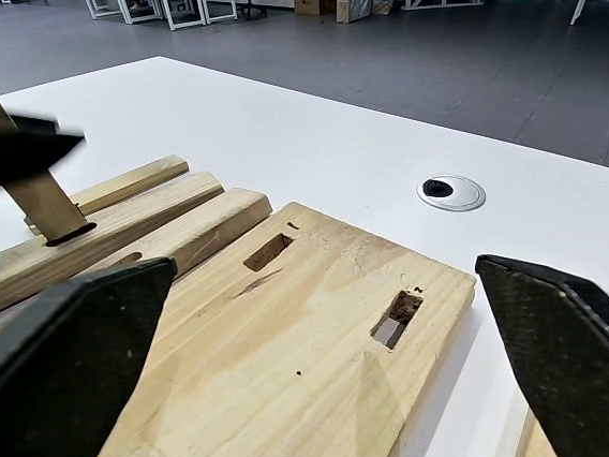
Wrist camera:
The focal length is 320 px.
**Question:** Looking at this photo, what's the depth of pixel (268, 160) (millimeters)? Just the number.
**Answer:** 354

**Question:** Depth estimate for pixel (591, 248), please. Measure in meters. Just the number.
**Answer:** 0.222

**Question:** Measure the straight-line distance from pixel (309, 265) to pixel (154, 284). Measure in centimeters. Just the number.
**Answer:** 11.2

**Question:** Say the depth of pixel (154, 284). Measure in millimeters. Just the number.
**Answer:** 86

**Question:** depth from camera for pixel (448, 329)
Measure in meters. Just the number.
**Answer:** 0.150

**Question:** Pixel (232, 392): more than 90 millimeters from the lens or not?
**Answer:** Yes

